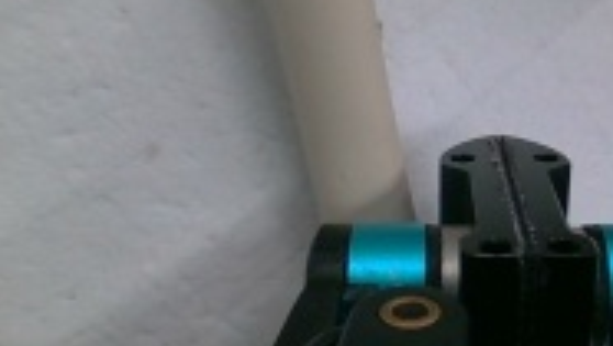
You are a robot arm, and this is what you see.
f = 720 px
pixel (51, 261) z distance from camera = 92 mm
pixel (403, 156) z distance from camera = 107 mm
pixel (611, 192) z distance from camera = 124 mm
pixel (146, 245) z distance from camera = 96 mm
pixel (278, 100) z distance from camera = 106 mm
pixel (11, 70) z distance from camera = 96 mm
